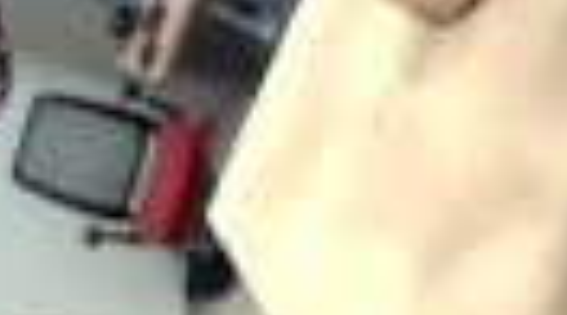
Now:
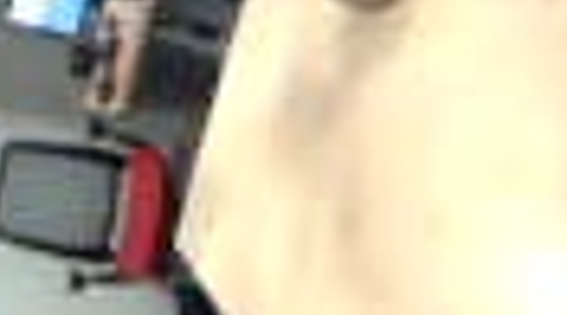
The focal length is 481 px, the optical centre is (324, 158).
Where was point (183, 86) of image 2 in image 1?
[220, 60]
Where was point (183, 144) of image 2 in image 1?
[214, 117]
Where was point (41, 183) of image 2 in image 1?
[71, 137]
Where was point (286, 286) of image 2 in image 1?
[318, 271]
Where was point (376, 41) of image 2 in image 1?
[436, 56]
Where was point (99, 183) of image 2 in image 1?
[128, 143]
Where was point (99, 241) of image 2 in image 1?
[120, 200]
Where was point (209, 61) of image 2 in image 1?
[248, 38]
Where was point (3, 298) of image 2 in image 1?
[18, 244]
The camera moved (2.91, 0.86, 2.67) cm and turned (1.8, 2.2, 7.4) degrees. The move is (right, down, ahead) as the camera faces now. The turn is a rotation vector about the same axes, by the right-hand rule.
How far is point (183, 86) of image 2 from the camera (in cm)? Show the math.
Same point in image 1: (220, 60)
Lens distortion: small
Corrected for the turn = (220, 60) rotated by (-1.8, -2.2, -7.4) degrees = (190, 90)
Parallax in x = 190 - 183 = 7 px, too small to triangulate
Estimated depth ≈ 229.0 cm
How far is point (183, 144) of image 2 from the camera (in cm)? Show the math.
Same point in image 1: (214, 117)
Lens distortion: small
Corrected for the turn = (214, 117) rotated by (-1.8, -2.2, -7.4) degrees = (191, 148)
Parallax in x = 191 - 183 = 8 px, too small to triangulate
Estimated depth ≈ 233.8 cm
